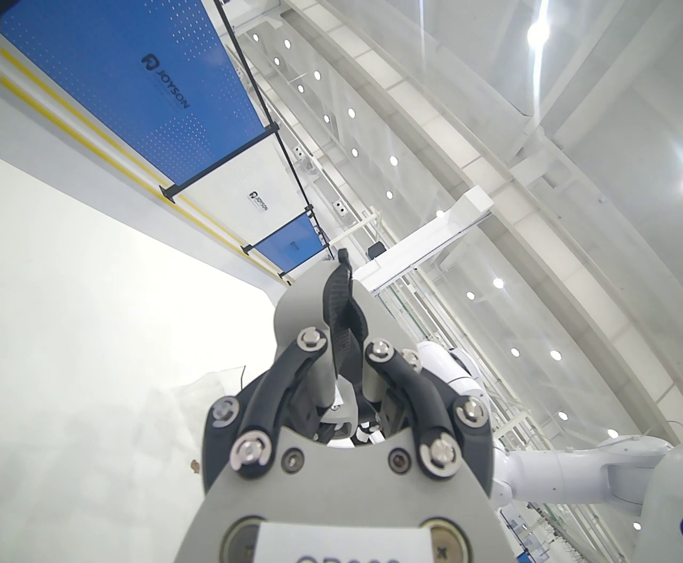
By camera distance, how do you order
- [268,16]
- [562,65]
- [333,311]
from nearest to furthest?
[333,311], [562,65], [268,16]

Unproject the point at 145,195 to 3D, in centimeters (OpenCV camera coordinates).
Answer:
(-159.1, -67.9, 193.7)

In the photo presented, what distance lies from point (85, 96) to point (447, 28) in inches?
155.30

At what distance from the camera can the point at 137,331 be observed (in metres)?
0.29

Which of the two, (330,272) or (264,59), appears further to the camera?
(264,59)

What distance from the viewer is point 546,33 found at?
87.03 inches

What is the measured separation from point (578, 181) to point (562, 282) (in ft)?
4.21

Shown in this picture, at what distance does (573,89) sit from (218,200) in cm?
380.3

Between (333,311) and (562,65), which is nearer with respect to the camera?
(333,311)

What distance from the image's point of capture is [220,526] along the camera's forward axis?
48mm

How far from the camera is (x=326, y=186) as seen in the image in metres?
6.13

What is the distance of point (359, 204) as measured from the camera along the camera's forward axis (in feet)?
20.26

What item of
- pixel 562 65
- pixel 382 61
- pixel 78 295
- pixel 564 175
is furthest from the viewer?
pixel 382 61

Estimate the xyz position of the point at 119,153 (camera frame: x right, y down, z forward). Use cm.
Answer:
(-163.4, -91.4, 172.2)

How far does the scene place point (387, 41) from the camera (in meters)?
3.94

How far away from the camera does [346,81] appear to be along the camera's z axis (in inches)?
190.10

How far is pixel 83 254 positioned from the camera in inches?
10.82

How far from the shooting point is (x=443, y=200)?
15.029 ft

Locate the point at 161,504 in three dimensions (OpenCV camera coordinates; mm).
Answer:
(-153, 183, 193)

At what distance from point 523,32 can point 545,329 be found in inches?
164.86

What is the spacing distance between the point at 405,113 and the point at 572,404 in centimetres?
588.8

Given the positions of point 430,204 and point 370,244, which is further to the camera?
point 370,244

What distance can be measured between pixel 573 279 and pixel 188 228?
15.212 feet
